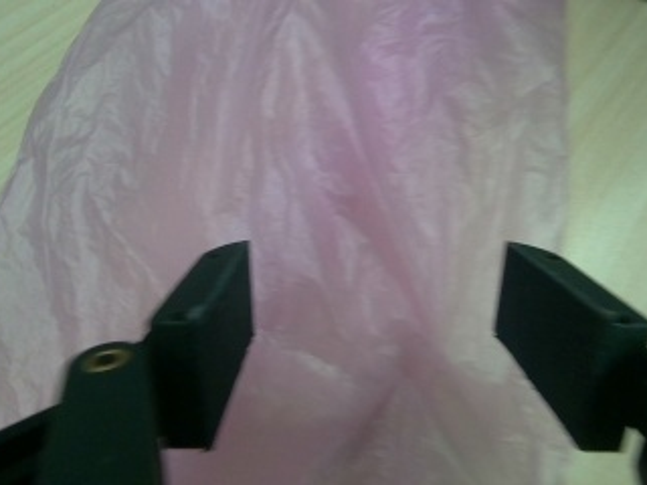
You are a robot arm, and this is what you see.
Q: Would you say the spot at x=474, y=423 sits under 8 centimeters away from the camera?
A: no
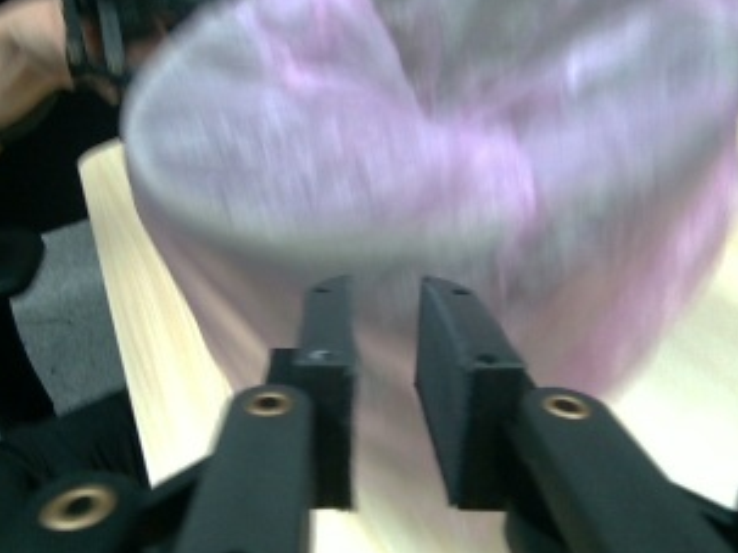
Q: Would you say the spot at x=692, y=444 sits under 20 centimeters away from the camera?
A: no
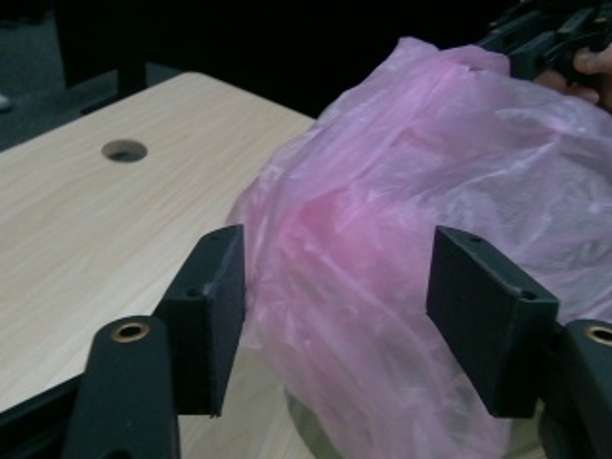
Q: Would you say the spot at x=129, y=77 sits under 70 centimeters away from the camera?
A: no
